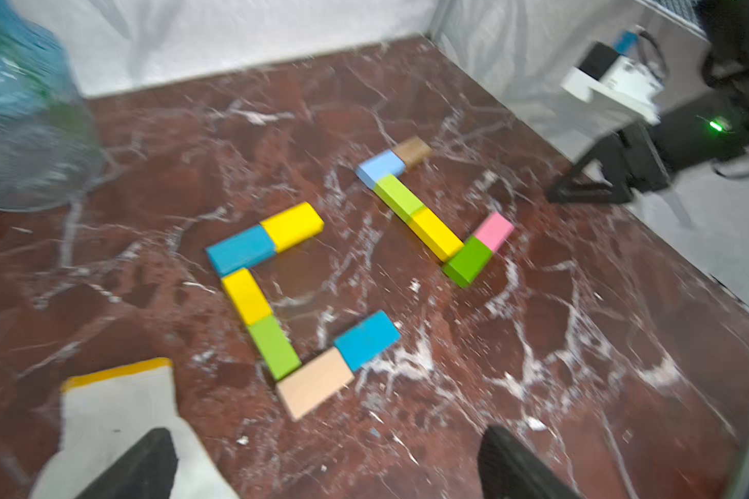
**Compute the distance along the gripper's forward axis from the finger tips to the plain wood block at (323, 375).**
15.2cm

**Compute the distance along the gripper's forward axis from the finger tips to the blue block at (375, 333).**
19.0cm

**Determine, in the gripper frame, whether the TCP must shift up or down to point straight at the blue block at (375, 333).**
down

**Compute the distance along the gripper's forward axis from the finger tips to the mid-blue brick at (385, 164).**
38.6cm

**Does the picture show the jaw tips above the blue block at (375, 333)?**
no

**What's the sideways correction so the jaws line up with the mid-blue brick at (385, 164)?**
right by 7.7cm

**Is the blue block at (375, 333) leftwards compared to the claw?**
no

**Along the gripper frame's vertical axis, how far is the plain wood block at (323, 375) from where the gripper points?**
down by 13.2cm

